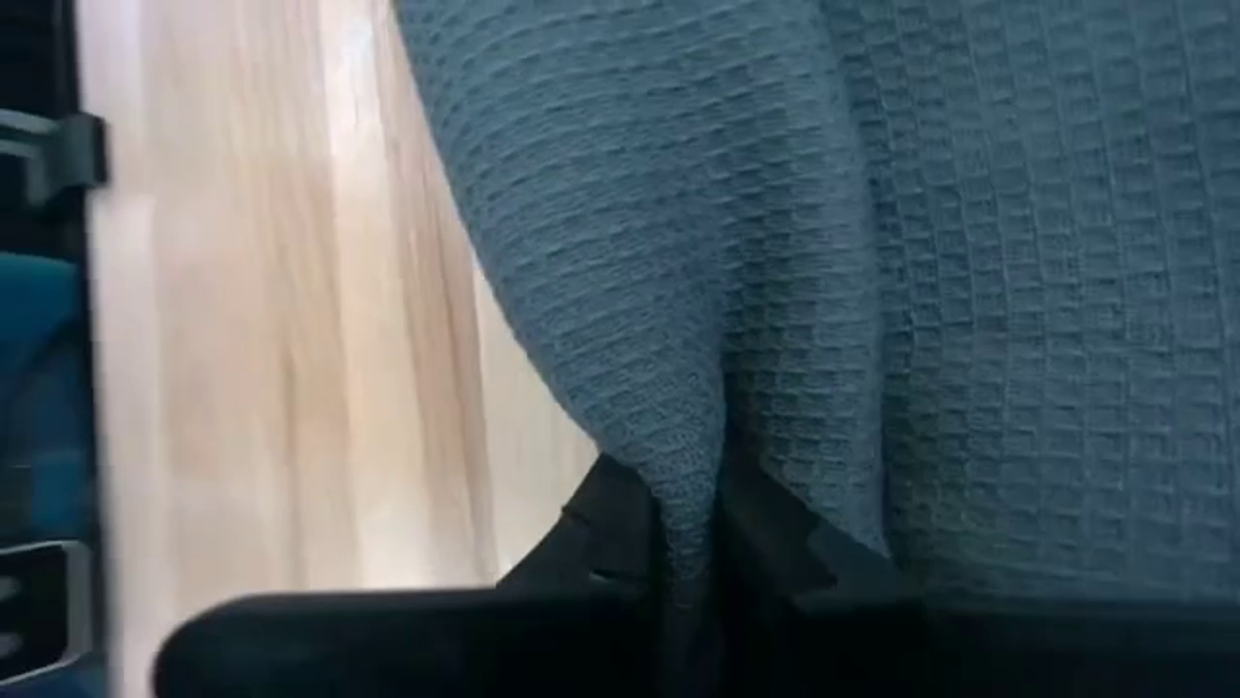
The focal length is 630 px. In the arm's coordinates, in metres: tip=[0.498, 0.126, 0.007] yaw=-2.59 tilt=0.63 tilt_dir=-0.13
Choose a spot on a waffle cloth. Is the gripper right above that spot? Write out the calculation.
Waffle cloth: at (669, 456)
Going straight down, the gripper lands at: (691, 457)
Offset right in the picture ≈ 0.008 m, after correcting for the viewing angle (in raw pixels, the point is left of the landing spot)
Offset up in the picture ≈ 0.004 m
Picture right, in the arm's axes = (cos(yaw), sin(yaw)) = (cos(-2.59), sin(-2.59)) = (-0.852, -0.524)
Picture up, in the arm's axes = (-sin(yaw), cos(yaw)) = (0.524, -0.852)
Move = offset right * picture right + offset up * picture up = 0.008 * (-0.852, -0.524) + 0.004 * (0.524, -0.852) = (-0.005, -0.008) m
Target = tip + move = (0.498, 0.126) + (-0.005, -0.008) = (0.493, 0.118) m
Length of the move = sqrt((-0.005)^2 + (-0.008)^2) = 0.009 m
Lined up (within 0.02 m)? 0.009 < 0.02, so yes
